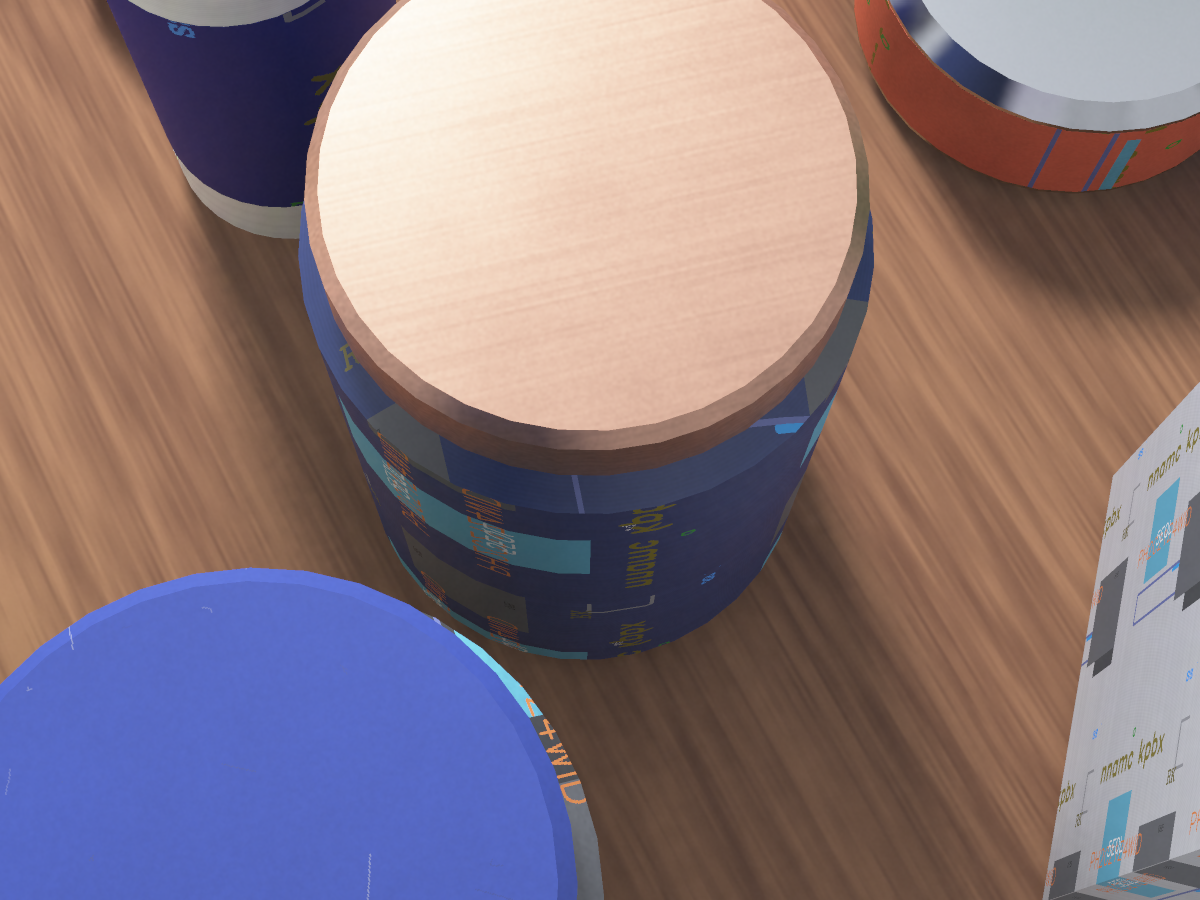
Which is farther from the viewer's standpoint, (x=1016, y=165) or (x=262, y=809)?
(x=1016, y=165)

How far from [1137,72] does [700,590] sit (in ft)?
0.436

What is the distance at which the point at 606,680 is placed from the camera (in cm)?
35.5

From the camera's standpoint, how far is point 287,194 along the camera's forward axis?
14.27 inches

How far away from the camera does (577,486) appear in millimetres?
255

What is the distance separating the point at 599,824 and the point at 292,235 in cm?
13.3

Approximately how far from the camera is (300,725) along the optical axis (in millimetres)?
199

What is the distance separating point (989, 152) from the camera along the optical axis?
37.5cm

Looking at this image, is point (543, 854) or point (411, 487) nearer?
point (543, 854)

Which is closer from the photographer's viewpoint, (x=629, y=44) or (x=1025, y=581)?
(x=629, y=44)

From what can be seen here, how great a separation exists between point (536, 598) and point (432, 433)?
5.9cm

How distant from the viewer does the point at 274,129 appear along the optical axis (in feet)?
1.108

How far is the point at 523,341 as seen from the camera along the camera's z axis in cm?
24.3

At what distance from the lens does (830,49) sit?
39.7 centimetres

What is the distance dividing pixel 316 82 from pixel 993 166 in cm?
13.9

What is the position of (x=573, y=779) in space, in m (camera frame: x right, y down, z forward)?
(-0.003, 0.038, 0.217)

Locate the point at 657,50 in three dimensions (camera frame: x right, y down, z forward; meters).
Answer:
(0.008, -0.054, 0.256)

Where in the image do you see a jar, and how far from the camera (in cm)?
(585, 300), 24.5 cm
